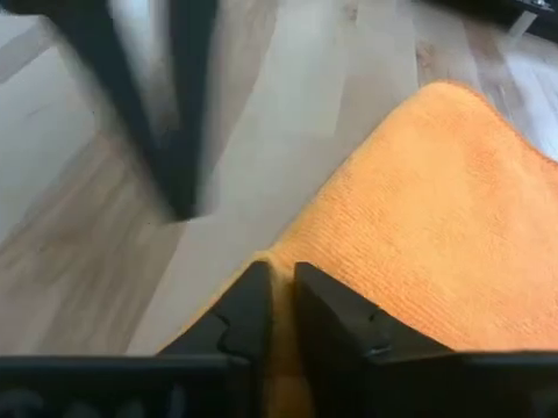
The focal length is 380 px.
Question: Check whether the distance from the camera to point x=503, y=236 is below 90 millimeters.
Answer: no

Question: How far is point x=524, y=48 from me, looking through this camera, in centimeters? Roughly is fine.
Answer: 27 centimeters

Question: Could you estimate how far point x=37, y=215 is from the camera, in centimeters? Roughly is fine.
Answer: 10 centimeters

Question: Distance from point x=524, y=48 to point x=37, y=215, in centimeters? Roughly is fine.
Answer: 31 centimeters

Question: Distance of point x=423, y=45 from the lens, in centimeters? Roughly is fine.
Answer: 23 centimeters

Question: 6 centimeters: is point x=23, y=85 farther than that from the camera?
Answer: yes

